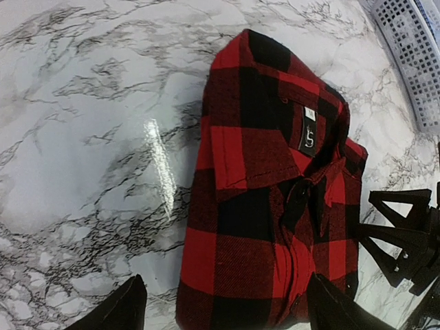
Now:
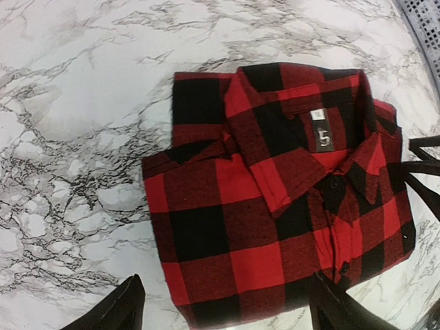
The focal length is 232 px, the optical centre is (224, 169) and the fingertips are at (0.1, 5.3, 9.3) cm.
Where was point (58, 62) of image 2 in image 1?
[5, 146]
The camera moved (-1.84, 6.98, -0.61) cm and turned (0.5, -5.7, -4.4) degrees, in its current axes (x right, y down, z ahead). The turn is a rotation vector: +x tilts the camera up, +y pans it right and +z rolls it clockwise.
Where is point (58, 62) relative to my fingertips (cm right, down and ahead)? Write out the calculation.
Same point in image 1: (5, 146)
Lens distortion: too large to triangulate
Depth ~ 16.8 cm
Right of the camera ~ -16.0 cm
Down from the camera ~ -10.4 cm
Offset = (right, down, depth) - fingertips = (-16.0, -10.4, 16.8) - (0.1, 5.3, 9.3) = (-16.1, -15.7, 7.5) cm
Between the fingers? no
